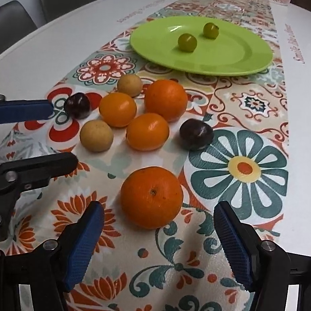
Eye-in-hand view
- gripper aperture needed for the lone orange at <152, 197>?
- 4.0 centimeters
